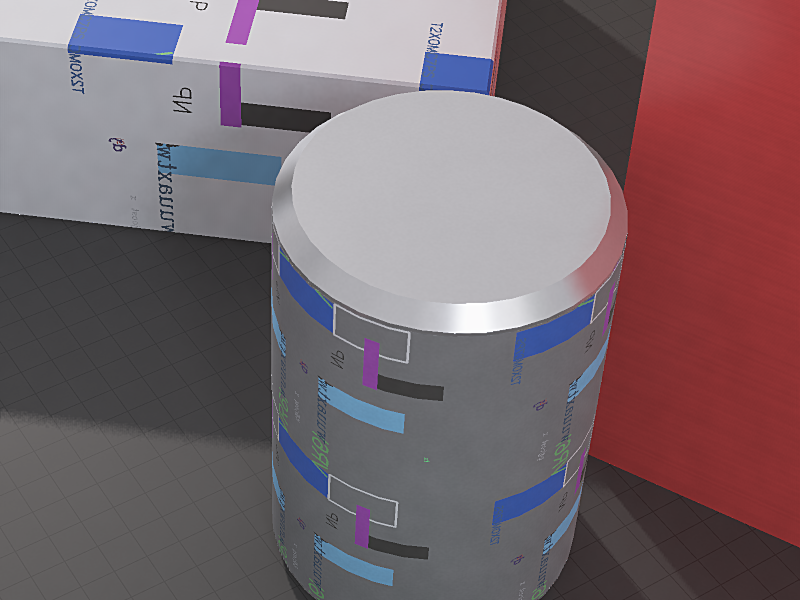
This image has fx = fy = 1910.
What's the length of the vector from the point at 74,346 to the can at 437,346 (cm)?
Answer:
16.5cm
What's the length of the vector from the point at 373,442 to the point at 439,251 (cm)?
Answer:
4.5cm
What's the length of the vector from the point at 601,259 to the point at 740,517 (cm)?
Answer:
12.0cm
